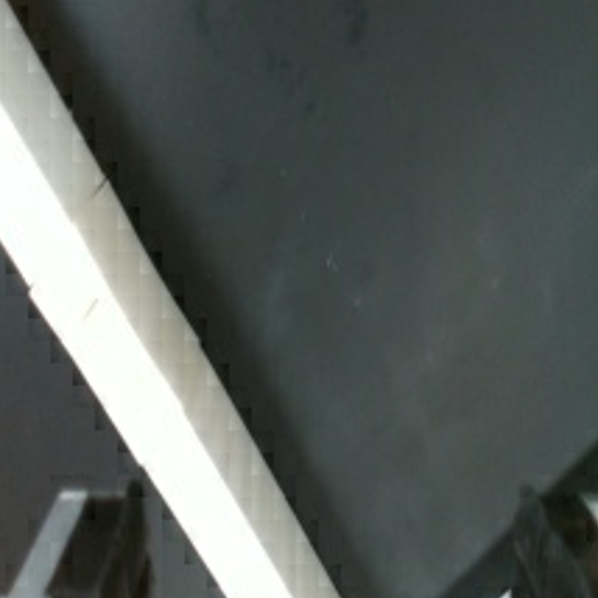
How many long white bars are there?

There is one long white bar.

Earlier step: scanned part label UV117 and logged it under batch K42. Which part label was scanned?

UV117

Judging from the image, how far is the long white rail at (152, 319) from the spot at (585, 465)? Round it.

Around 19 cm

Does the long white rail at (152, 319) sit beyond the 34 cm mark from the camera? True or false?

False

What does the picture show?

A long white bar runs diagonally past a dark, flat, slightly marked surface, with parts of a gripper at the bottom corners.

depth from camera for the black table at (375, 236)
Round it.

Around 17 cm

The spot at (294, 501) and the spot at (48, 99): which one is nearer to the camera?

The spot at (48, 99)

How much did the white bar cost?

Can't tell from the photo.

